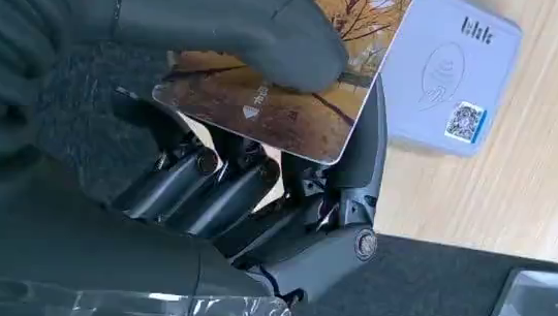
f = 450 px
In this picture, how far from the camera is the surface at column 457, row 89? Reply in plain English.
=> Close to 24.7 cm.
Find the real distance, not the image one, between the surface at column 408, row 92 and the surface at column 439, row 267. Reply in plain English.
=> About 122.8 cm, straight-line.
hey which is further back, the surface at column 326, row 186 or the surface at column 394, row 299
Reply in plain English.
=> That would be the surface at column 394, row 299.
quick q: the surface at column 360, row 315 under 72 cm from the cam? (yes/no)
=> no
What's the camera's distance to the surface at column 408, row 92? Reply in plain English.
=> 23.9 cm or so.
